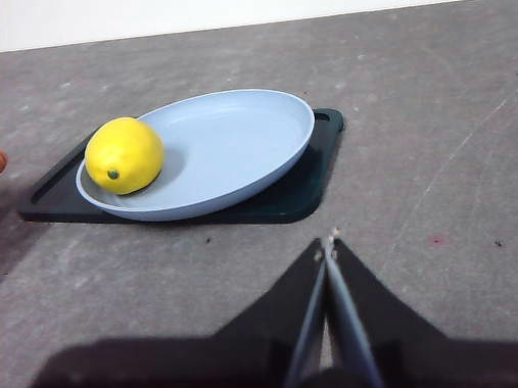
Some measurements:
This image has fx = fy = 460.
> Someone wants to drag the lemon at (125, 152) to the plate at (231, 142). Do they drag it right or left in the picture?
Right
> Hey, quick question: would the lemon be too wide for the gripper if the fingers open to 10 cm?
No
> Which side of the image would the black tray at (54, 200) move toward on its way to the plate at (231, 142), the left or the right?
Right
